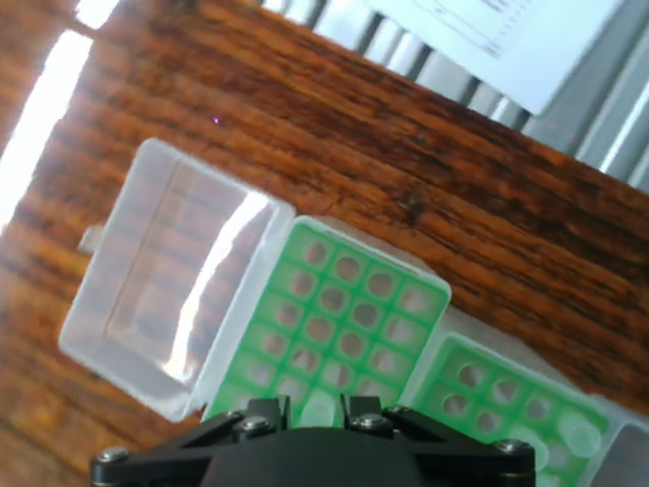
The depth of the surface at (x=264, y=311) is 11.7 in.
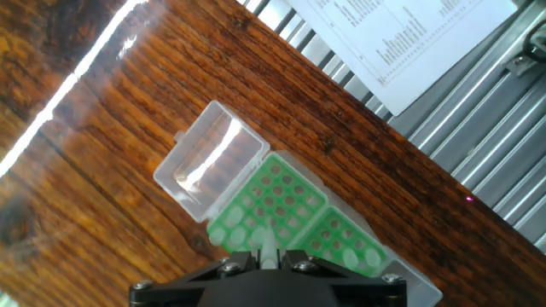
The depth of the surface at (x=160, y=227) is 23.6 in.
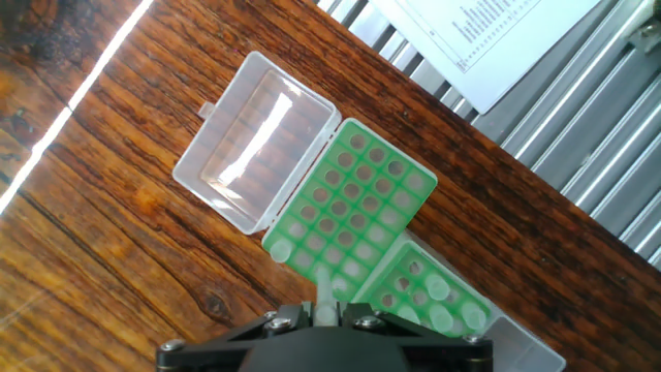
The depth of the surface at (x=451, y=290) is 14.1 in.
